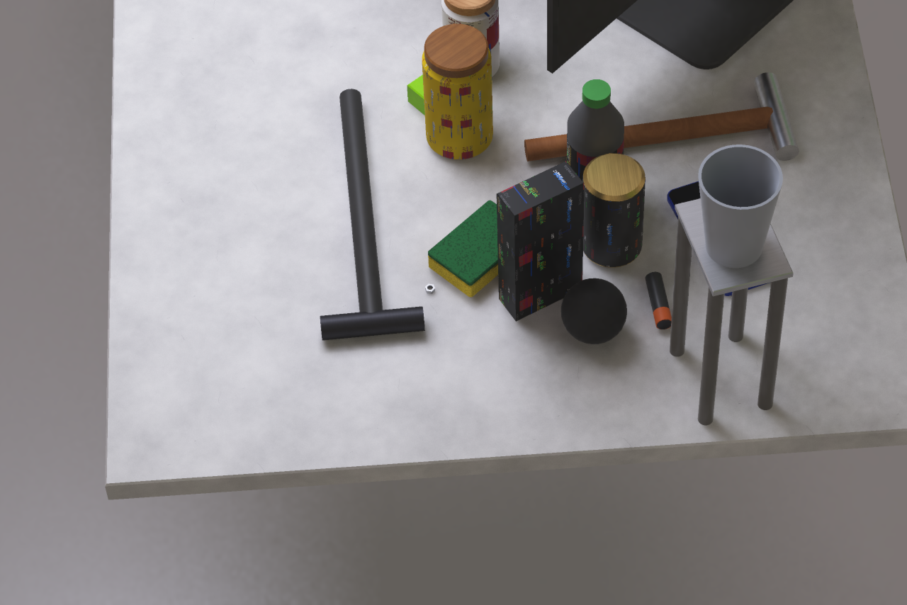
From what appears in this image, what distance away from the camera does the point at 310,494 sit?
3.76 m

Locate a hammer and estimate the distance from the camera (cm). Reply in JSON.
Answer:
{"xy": [699, 127], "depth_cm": 295.4}

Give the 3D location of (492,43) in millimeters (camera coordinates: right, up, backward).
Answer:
(45, 293, -2988)

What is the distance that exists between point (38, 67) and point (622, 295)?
1.75 meters

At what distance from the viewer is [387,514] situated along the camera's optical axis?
12.254 ft

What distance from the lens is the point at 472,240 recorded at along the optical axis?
9.382ft

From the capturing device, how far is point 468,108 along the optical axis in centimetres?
289.1

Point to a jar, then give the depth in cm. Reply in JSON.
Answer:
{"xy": [458, 91], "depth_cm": 286.6}

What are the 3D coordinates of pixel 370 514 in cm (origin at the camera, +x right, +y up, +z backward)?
(-11.8, -30.1, -373.6)

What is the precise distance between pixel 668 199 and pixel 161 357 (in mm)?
584

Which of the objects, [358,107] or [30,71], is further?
[30,71]

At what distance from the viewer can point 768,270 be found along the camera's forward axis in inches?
100.85

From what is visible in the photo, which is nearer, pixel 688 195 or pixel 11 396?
pixel 688 195

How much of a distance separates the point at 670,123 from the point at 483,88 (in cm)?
22.5

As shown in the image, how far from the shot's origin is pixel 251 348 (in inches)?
110.80

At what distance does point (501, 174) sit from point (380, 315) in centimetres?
25.2

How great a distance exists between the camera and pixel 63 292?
3990 mm

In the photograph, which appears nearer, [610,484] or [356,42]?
[356,42]

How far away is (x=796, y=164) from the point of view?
2.95m
